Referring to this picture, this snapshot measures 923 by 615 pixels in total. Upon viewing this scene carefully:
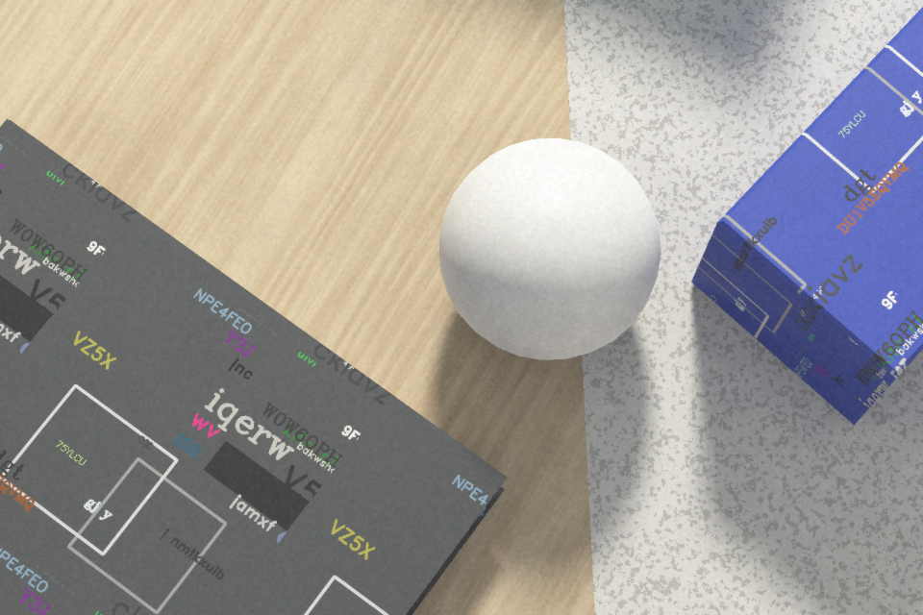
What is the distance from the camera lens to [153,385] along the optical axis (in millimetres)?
411

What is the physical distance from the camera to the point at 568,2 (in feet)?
1.47

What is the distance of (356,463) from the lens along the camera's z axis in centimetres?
40.7

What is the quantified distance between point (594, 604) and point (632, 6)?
127 millimetres

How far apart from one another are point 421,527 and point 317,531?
0.02 metres

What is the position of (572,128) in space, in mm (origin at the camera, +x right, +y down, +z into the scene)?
(23, -37, 441)

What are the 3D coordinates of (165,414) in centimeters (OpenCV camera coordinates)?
(-5.7, 2.1, 40.9)

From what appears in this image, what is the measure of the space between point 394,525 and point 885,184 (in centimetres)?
11.2

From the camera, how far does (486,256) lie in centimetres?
39.4

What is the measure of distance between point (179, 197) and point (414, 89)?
0.176ft

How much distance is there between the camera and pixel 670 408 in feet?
1.40

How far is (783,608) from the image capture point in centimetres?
41.5

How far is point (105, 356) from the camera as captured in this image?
412 mm

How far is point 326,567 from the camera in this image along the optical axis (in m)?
0.40

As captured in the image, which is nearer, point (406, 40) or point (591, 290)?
point (591, 290)

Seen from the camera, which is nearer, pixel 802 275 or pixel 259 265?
pixel 802 275

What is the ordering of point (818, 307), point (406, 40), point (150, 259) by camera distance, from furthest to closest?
point (406, 40), point (150, 259), point (818, 307)

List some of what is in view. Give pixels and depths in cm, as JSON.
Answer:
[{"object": "ball", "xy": [549, 249], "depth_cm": 39.0}]
